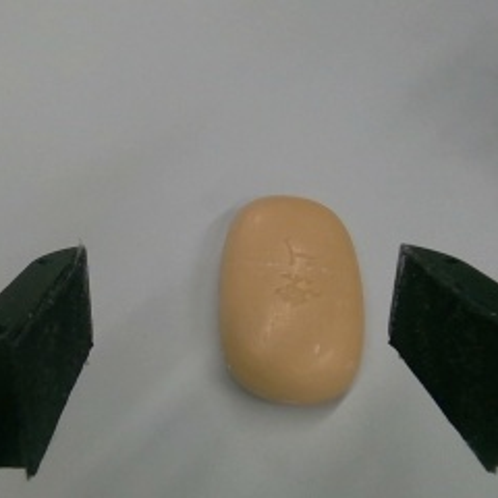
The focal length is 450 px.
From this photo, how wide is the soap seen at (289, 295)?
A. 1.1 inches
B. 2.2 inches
B. 2.2 inches
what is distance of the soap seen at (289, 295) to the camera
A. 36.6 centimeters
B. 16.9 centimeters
B. 16.9 centimeters
